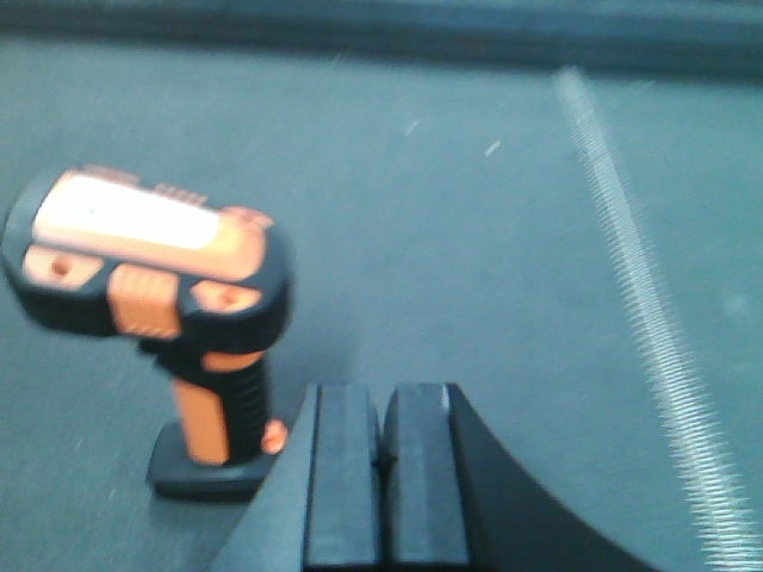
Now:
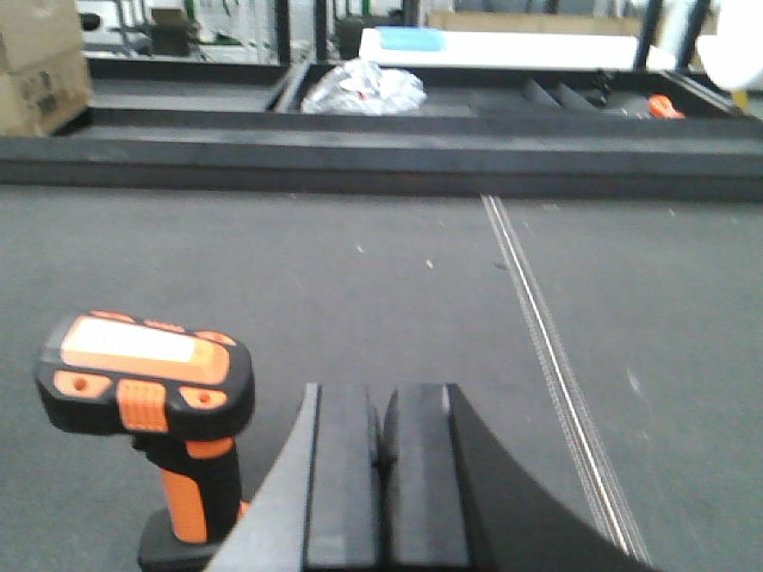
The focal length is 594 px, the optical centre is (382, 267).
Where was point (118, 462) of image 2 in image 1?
[131, 360]
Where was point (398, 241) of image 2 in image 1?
[457, 118]
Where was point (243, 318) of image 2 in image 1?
[275, 201]
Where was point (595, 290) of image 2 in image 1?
[691, 189]
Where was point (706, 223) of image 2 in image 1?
out of view
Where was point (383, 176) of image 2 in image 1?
[442, 39]
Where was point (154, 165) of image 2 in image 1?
[178, 13]
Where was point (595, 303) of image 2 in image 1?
[691, 205]
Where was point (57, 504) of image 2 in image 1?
[62, 402]
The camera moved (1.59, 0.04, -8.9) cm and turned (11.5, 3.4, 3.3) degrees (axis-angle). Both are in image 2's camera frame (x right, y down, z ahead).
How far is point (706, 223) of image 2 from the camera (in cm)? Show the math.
In image 1: out of view, so can't triangulate
Depth by eye ≈ 84.4 cm
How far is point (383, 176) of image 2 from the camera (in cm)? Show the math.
In image 1: (442, 39)
Lens distortion: small
Without the rotation = (442, 39) rotated by (-11.5, -3.4, -3.3) degrees = (395, 166)
Disparity in x = 395 − 383 = 12 px
Pixels from centre = 395 − 382 = 13 px
Depth = (focal length × move right − pixels from centre × move ahead) / disparity = (594 × 1.59 − 13 × (-8.9)) / 12 = (944.46 − (-115.7)) / 12 = 1060.16 / 12 = 88.3 cm
